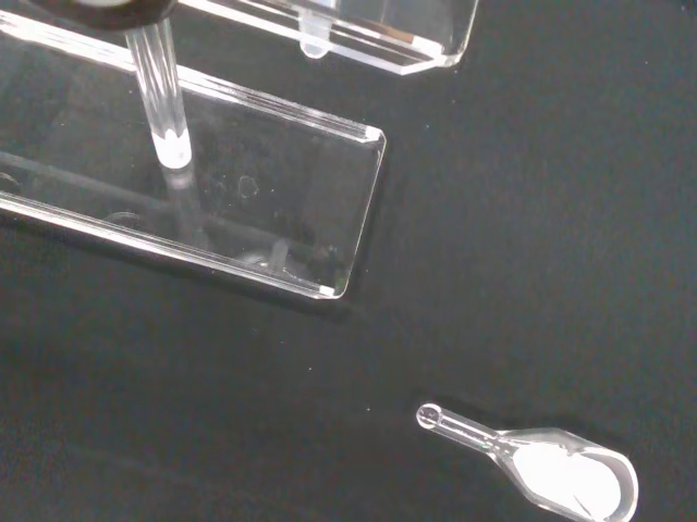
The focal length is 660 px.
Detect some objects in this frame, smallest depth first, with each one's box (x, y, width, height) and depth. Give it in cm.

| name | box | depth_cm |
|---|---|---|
| clear plastic tray | [180, 0, 299, 75] | 15.8 |
| clear glass tube | [125, 18, 67, 151] | 24.7 |
| clear plastic scoop | [416, 403, 222, 119] | 31.1 |
| clear plastic tray | [0, 11, 386, 288] | 33.9 |

